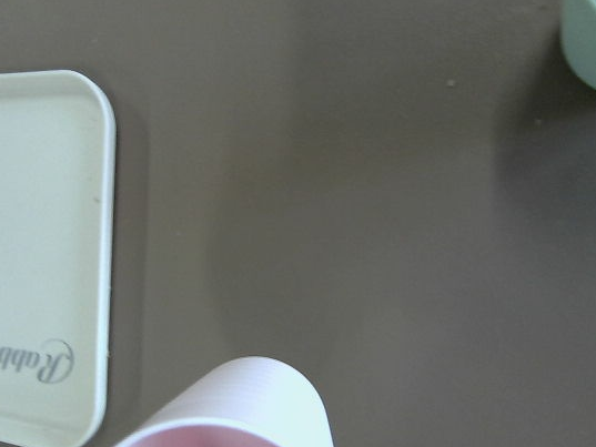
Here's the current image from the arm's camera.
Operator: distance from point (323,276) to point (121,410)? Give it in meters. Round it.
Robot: 0.14m
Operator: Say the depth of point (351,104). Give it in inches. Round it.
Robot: 10in
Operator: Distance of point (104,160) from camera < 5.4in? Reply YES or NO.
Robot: NO
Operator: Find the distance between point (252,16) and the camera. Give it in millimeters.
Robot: 283mm
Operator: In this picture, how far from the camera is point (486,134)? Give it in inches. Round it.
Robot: 10in
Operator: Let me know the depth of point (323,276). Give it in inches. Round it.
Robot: 10in
